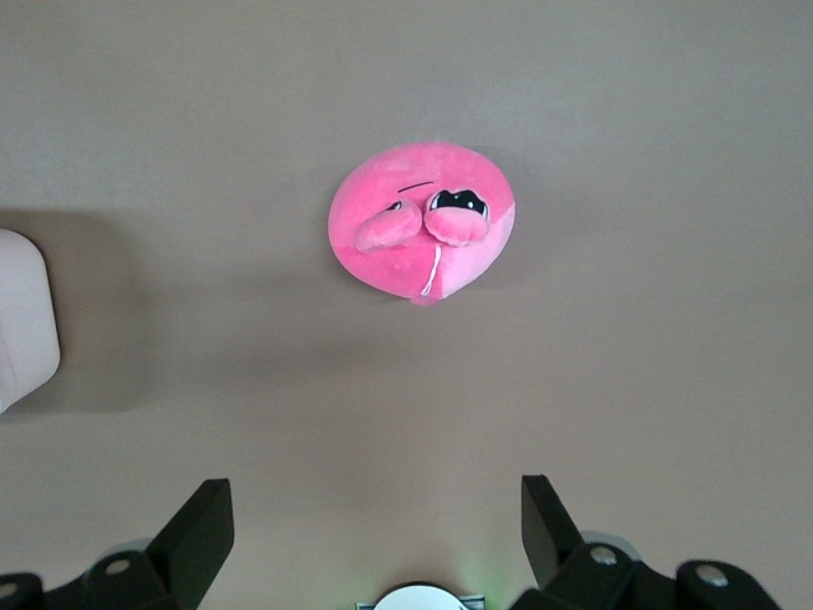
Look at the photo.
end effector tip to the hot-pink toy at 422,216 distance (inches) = 11.8
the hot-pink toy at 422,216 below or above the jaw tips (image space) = above
